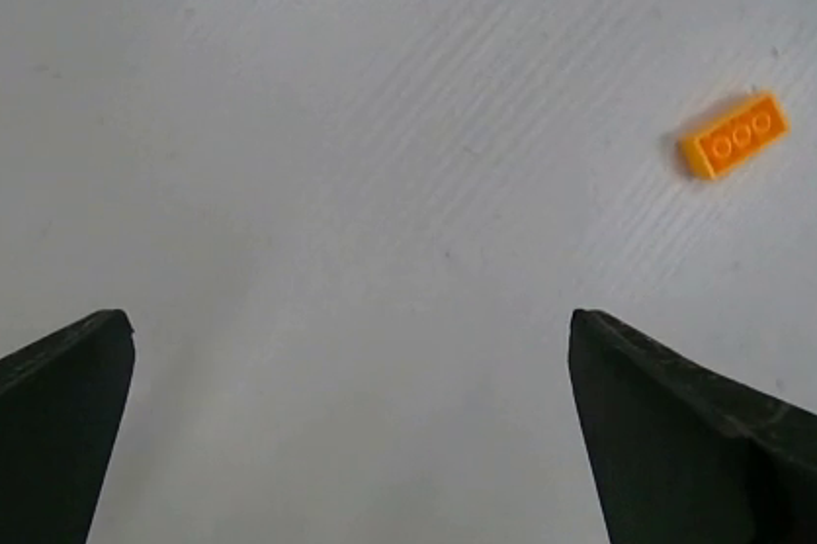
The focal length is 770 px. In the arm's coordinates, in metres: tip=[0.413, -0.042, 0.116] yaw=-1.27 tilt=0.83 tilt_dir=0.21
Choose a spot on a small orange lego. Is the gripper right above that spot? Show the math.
Small orange lego: at (724, 145)
Where the gripper would land: (328, 276)
Offset right in the image ≈ 0.131 m
Offset up in the image ≈ 0.042 m
Image right, in the arm's axes = (cos(yaw), sin(yaw)) = (cos(-1.27), sin(-1.27)) = (0.296, -0.955)
Image up, in the arm's axes = (-sin(yaw), cos(yaw)) = (0.955, 0.296)
Move = offset right × image right + offset up × image up = 0.131 × (0.296, -0.955) + 0.042 × (0.955, 0.296) = (0.079, -0.113) m
Goal = tip + move = (0.413, -0.042) + (0.079, -0.113) = (0.492, -0.155) m
Distance to move = √(0.079² + (-0.113)²) = 0.138 m
Lined up (within 0.02 m)? 0.138 ≥ 0.02, so no
